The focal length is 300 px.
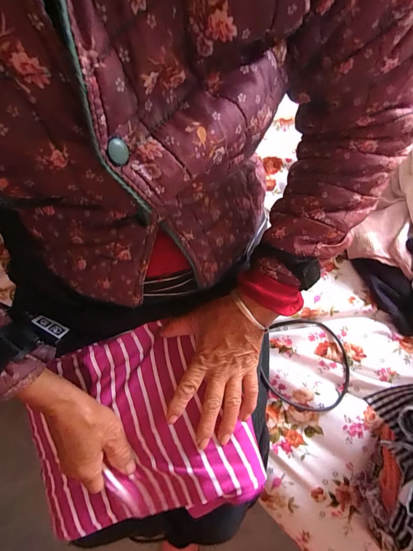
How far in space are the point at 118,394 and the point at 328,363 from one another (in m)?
0.305

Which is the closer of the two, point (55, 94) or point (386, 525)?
point (55, 94)

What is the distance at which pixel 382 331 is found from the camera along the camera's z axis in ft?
1.531

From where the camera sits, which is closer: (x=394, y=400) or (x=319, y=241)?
(x=319, y=241)

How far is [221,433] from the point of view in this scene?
0.328 m

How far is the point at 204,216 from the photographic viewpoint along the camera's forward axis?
12.04 inches

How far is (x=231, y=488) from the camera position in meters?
0.304

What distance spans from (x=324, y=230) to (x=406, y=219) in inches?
12.02

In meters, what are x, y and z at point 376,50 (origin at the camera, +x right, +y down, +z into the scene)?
(0.115, -0.151, 0.211)

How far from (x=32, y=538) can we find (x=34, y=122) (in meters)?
1.064

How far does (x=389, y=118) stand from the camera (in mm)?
258

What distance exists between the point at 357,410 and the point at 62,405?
389 mm

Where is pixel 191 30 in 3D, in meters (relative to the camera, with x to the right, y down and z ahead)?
(-0.007, -0.120, 0.153)

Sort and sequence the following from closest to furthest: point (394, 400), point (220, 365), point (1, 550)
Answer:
point (220, 365) → point (394, 400) → point (1, 550)

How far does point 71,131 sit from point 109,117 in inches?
0.79

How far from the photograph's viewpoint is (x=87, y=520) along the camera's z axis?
33.4cm

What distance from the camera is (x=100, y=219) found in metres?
0.275

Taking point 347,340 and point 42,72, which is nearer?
point 42,72

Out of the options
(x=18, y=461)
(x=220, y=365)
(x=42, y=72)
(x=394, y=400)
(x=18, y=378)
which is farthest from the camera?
(x=18, y=461)

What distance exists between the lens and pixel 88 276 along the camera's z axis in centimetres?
30.8

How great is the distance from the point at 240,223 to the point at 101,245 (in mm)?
156

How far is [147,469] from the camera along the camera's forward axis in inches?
13.25

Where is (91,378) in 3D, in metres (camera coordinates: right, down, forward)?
(-0.138, 0.124, 0.348)
